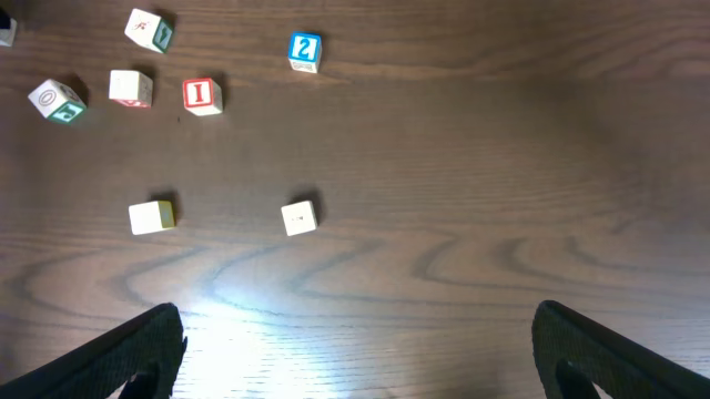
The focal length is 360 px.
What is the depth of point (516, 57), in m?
0.41
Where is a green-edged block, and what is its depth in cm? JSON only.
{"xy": [72, 109], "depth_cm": 38.7}
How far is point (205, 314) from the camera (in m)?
0.40
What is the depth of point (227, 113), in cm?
40.3
